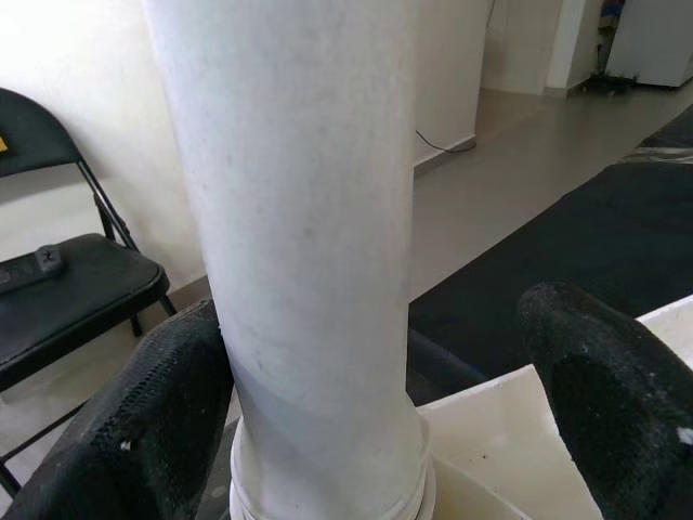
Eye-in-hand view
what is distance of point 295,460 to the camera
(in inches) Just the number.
3.2

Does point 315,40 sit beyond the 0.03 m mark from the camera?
yep

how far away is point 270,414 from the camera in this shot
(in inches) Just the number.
3.1

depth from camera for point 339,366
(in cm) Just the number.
7.2

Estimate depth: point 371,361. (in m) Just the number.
0.075

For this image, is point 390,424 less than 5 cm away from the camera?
nope

